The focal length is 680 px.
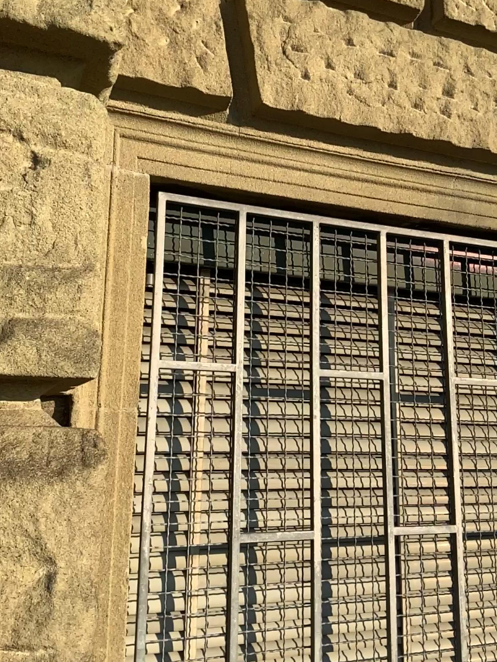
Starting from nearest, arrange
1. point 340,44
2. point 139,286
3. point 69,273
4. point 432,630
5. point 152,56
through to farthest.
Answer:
point 69,273, point 152,56, point 139,286, point 340,44, point 432,630

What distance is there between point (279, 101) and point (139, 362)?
2.20 feet

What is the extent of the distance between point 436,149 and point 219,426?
2.93 feet

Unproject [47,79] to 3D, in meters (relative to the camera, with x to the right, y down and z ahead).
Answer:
(-0.31, -0.39, 1.05)

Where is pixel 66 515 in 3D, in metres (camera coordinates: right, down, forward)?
(-0.23, 0.23, 0.86)

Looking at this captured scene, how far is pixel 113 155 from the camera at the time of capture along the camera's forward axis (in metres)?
1.42

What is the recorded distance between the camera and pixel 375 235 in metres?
1.74

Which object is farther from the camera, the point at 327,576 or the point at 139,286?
the point at 327,576

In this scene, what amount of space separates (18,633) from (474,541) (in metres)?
1.34

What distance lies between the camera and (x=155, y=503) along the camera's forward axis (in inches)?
60.3

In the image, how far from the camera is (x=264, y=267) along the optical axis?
5.41ft

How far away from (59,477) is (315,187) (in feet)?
3.27

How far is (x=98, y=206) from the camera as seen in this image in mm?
996

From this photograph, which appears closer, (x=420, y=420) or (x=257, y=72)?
(x=257, y=72)

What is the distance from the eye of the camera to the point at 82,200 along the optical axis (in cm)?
98

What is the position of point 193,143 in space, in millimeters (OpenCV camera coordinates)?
(-123, -422, 1499)

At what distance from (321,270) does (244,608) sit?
81 centimetres

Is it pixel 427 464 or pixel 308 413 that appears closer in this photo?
pixel 308 413

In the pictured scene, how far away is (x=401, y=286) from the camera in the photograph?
1826 mm

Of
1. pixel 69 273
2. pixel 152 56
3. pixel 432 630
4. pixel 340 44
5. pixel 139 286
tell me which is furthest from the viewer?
pixel 432 630

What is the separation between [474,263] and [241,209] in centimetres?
72

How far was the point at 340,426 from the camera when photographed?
167 cm

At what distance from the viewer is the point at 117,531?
4.40ft
